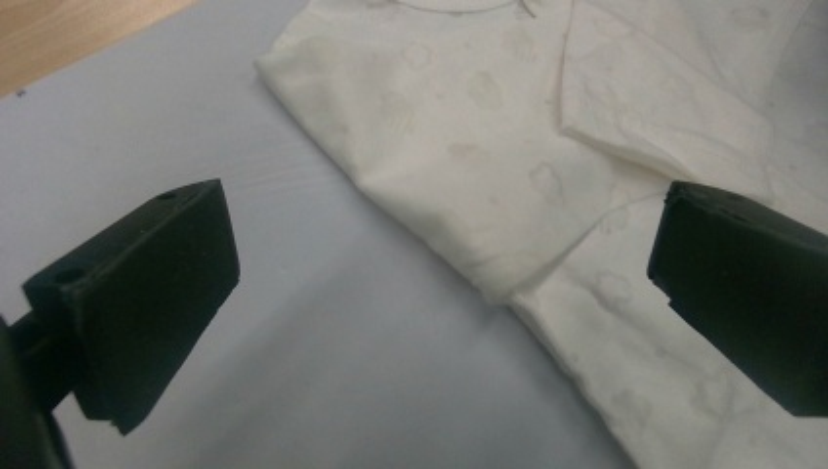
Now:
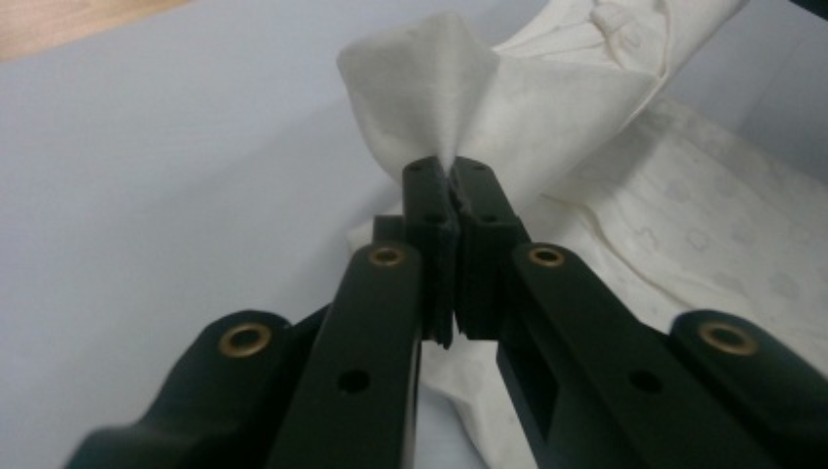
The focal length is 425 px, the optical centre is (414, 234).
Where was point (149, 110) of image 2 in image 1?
[271, 115]
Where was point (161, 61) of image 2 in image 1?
[275, 41]
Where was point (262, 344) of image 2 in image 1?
on the gripper
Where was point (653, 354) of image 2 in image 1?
on the gripper
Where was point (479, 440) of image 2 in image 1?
out of view
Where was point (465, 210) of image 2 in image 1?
on the gripper
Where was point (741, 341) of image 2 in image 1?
on the gripper
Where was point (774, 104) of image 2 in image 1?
out of view
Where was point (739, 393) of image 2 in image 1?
on the gripper
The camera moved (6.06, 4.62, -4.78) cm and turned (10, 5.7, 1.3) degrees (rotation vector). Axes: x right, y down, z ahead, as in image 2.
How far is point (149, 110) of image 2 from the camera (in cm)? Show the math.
Same point in image 1: (271, 115)
Lens distortion: small
With the camera's turn undone = (271, 115) rotated by (-10, -5.7, -1.3) degrees = (226, 193)
Disparity in y = 193 - 110 = 83 px
Pixels from centre = 193 - 234 = -41 px
Depth = (focal length × move down - pixels from centre × move ahead) / disparity = (425 × 4.62 - (-41) × (-4.78)) / 83 = (1963.5 - 195.98) / 83 = 1767.52 / 83 = 21.3 cm
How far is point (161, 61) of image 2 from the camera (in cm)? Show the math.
Same point in image 1: (275, 41)
Lens distortion: small
With the camera's turn undone = (275, 41) rotated by (-10, -5.7, -1.3) degrees = (233, 123)
Disparity in x = 233 - 161 = 72 px
Pixels from centre = 233 - 414 = -181 px
Depth = (focal length × move right - pixels from centre × move ahead) / disparity = (425 × 6.06 - (-181) × (-4.78)) / 72 = (2575.5 - 865.18) / 72 = 1710.32 / 72 = 23.8 cm
